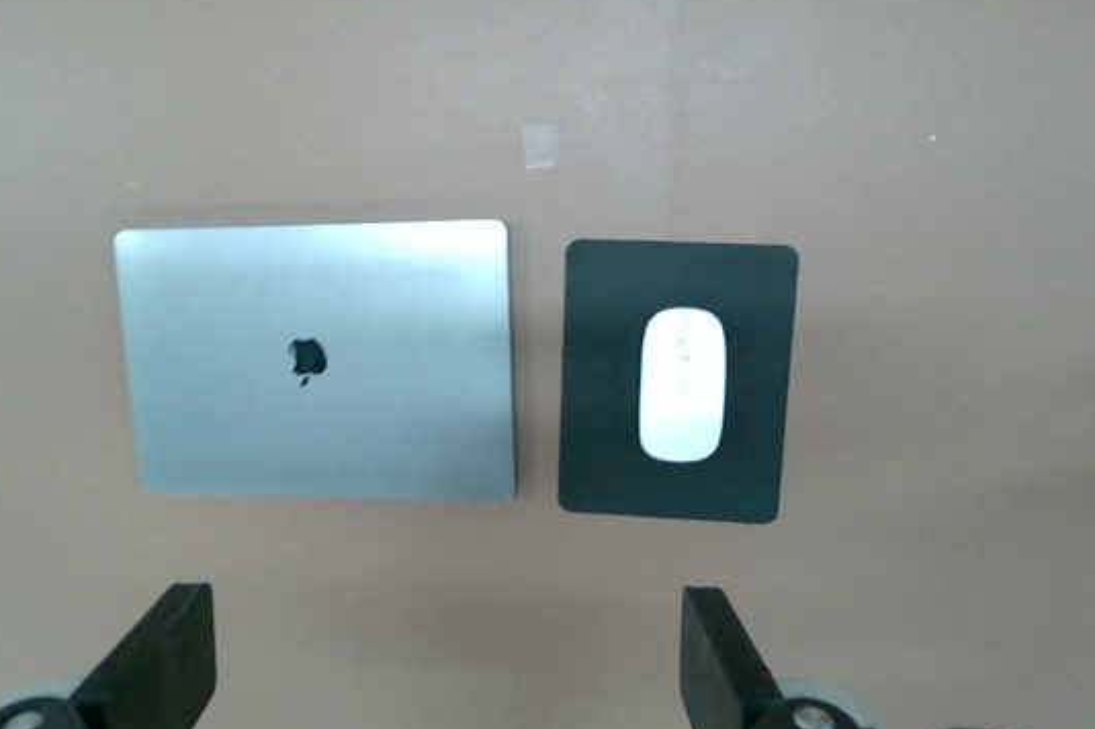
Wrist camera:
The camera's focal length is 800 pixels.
A grasp on the mouse requires a jaw opening of about 0.06m.
The longest measurement of the mouse is around 0.11m.
